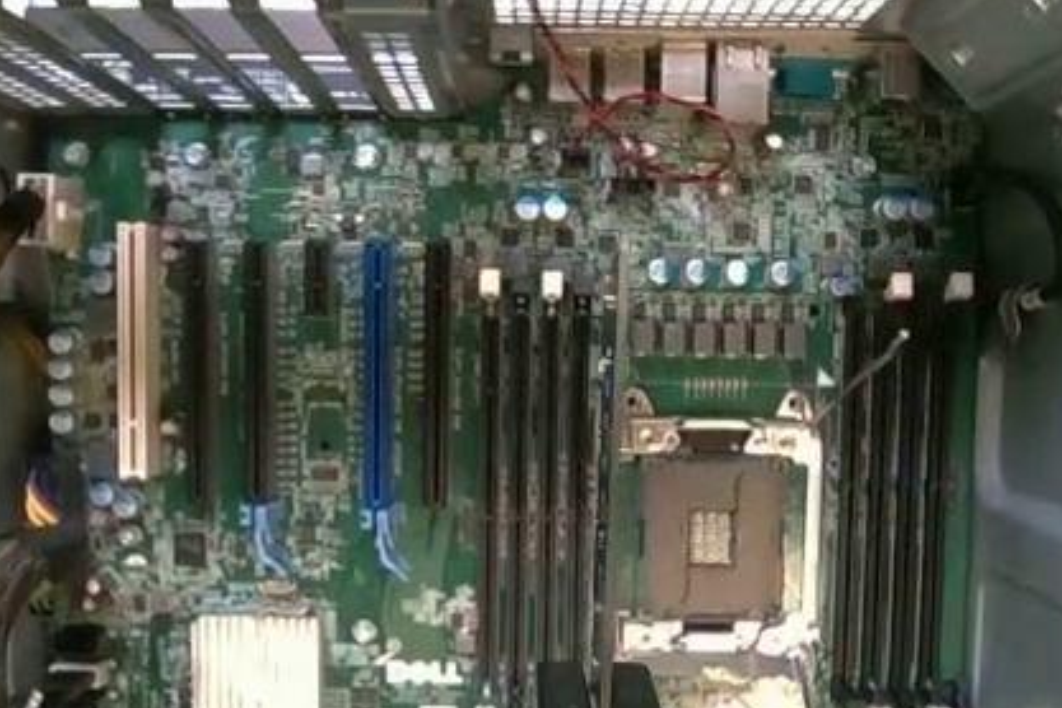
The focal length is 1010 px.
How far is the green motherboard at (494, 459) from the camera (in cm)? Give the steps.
True size ≈ 30.7 cm
Endpoints: (85, 493), (968, 421)
Size in pixels = √((968 − 85)² + (493 − 421)²) = 886 px
Depth = focal length × true size ÷ size in pixels = 1010 × 30.7 ÷ 886 = 35.0 cm
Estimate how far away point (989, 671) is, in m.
0.338
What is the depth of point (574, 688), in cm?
14.2
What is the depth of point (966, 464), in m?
0.349
